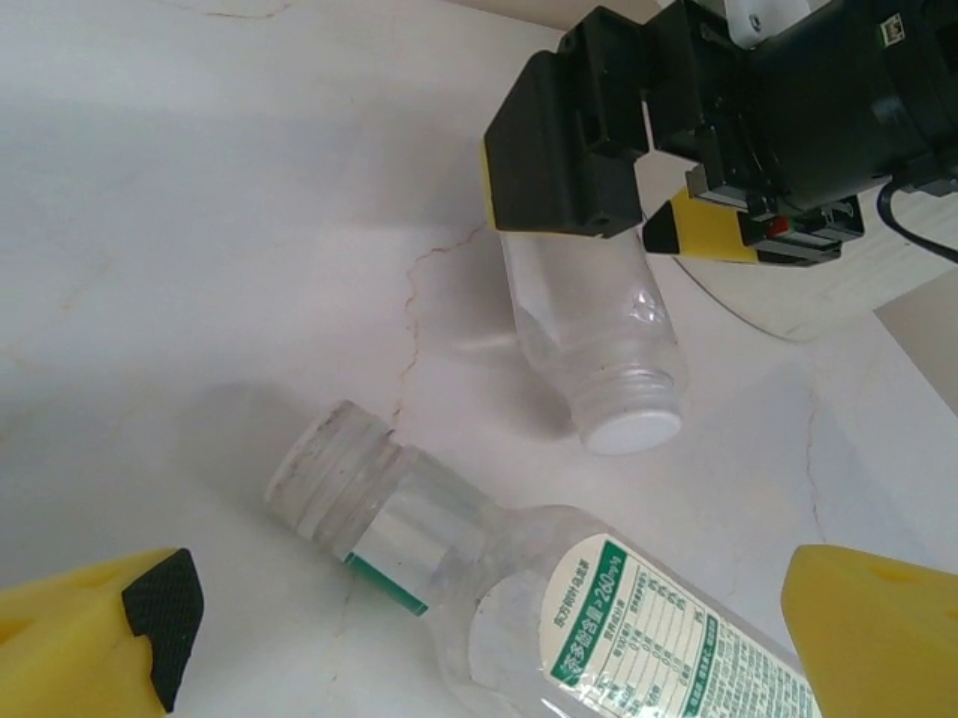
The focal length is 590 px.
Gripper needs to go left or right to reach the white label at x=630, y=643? Should be right.
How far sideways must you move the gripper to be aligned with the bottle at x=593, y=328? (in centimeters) Just about 4.0 cm right.
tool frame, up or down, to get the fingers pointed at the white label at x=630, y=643 The gripper should go down.
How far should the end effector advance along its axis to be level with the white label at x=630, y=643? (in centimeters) 3.5 cm along the approach axis.
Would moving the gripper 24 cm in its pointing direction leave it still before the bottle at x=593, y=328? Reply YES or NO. NO
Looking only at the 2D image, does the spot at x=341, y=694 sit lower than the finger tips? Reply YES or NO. YES.
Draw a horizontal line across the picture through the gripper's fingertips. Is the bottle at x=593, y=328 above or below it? The bottle at x=593, y=328 appears above the gripper's fingertips in the picture.
